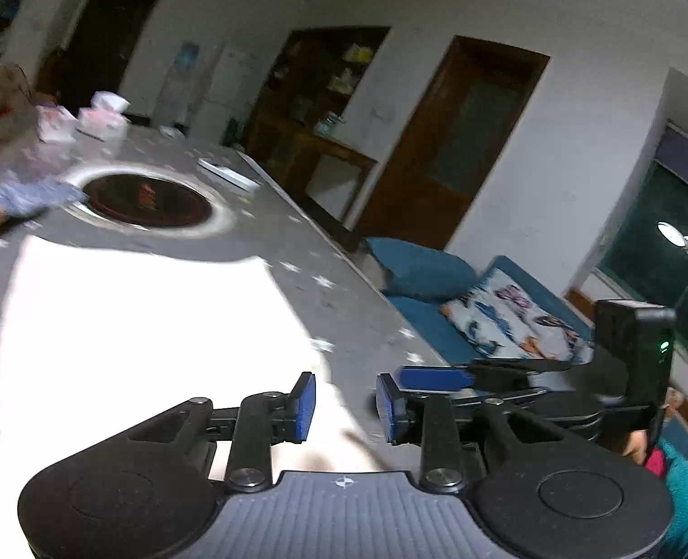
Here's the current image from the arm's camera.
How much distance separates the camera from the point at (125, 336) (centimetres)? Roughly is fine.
22cm
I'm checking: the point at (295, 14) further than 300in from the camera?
no
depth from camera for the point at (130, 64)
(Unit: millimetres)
3093mm
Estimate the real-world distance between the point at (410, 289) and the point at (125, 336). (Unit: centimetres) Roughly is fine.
126cm
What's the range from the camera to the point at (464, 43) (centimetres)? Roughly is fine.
200cm
